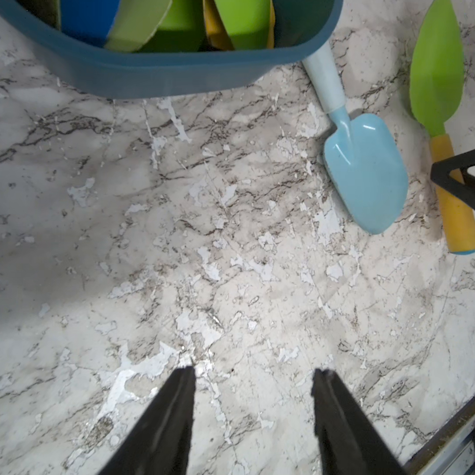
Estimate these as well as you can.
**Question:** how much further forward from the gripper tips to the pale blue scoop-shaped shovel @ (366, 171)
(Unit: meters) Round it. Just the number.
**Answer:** 0.17

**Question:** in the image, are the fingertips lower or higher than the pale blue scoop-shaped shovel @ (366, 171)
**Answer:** lower

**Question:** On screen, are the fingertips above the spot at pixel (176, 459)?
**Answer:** yes

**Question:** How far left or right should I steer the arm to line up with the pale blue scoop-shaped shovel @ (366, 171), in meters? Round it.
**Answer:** 0.09 right

